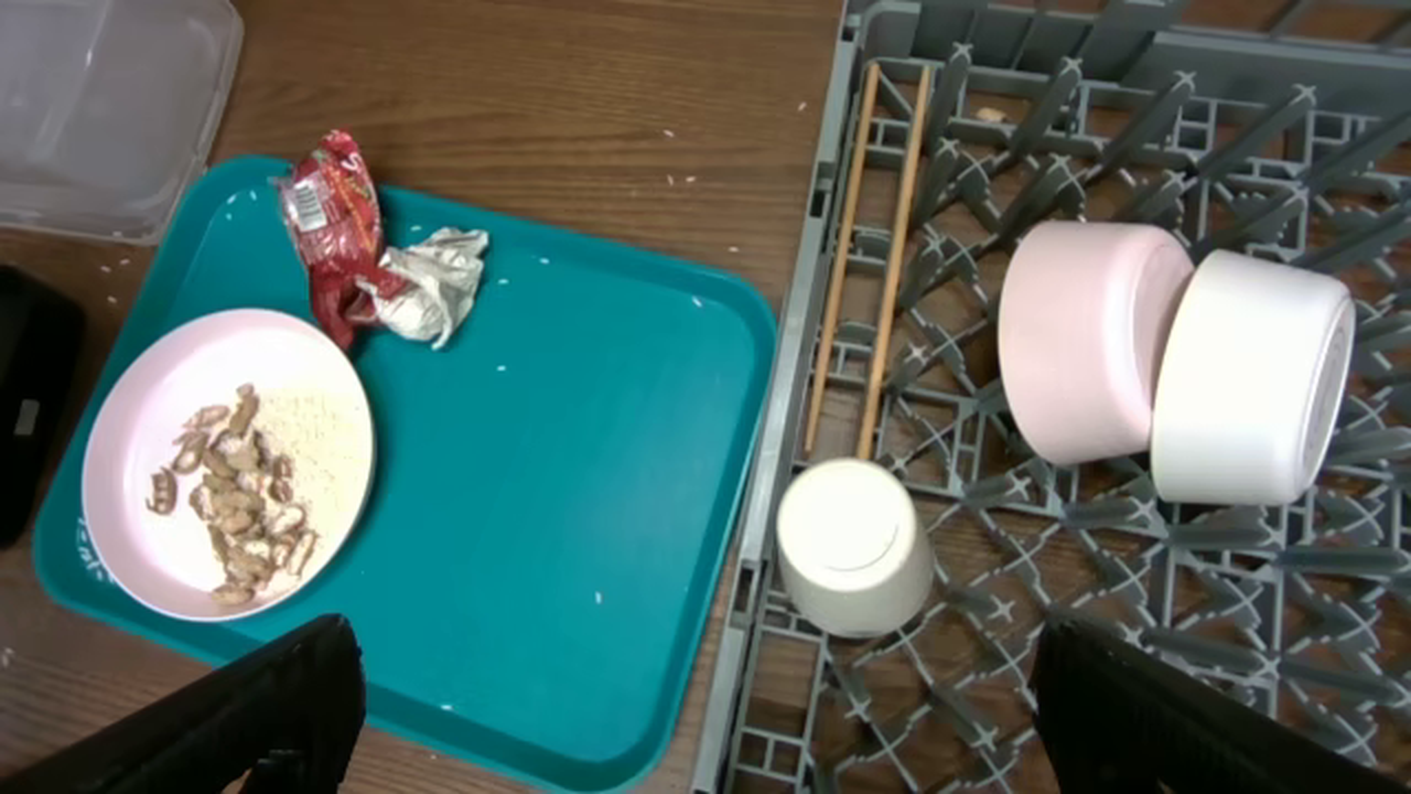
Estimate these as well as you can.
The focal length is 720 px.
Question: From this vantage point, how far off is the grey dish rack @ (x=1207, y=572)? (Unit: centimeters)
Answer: I'd say 36.3 cm.

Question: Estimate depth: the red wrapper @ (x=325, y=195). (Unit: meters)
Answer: It's roughly 0.444 m from the lens.

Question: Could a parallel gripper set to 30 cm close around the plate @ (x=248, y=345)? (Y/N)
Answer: Y.

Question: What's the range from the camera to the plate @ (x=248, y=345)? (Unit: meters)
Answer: It's 0.442 m away.

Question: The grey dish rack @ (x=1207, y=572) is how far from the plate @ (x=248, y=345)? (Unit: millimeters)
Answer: My estimate is 560 mm.

